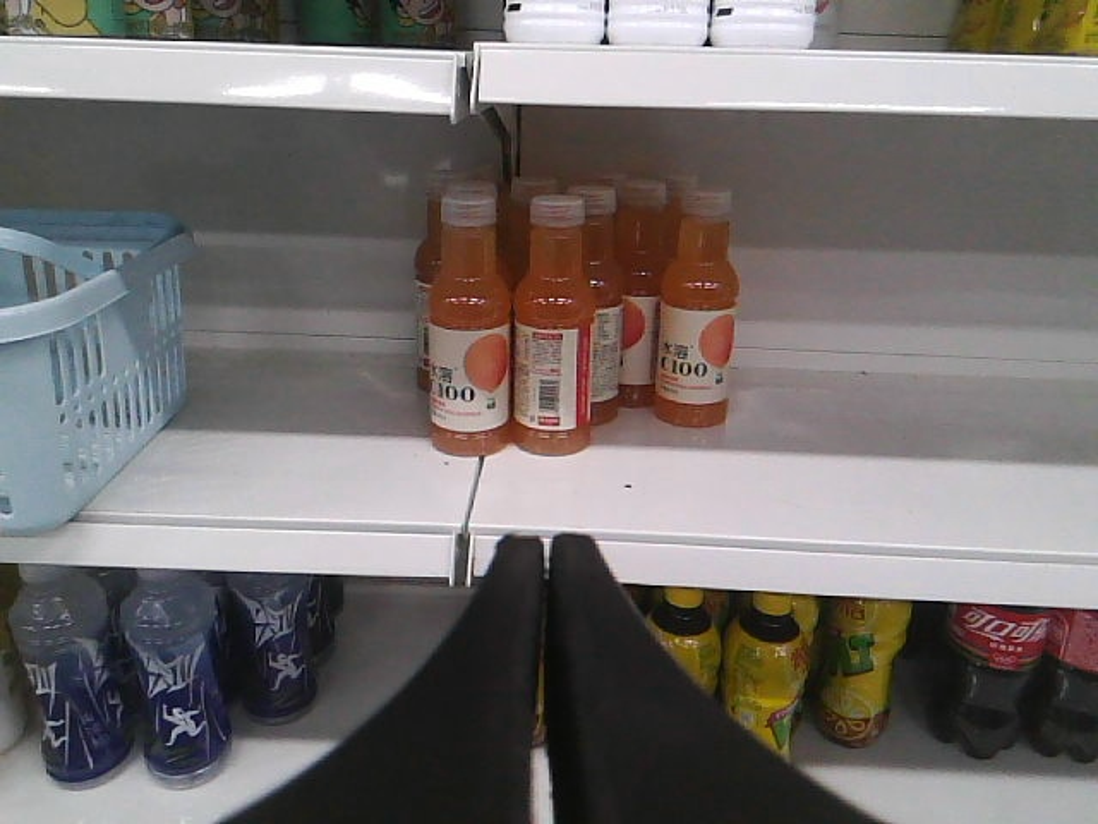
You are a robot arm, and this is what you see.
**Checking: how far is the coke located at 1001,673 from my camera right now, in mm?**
About 736 mm.

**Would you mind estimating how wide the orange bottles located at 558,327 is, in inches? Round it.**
Maybe 2 in.

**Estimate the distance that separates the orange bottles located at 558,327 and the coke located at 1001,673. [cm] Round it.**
Estimated: 49 cm.

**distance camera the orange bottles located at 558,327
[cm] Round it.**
About 63 cm from the camera.

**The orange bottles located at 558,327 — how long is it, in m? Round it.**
I'd put the orange bottles located at 558,327 at 0.20 m.

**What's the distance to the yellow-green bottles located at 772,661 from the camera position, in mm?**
Maybe 661 mm.

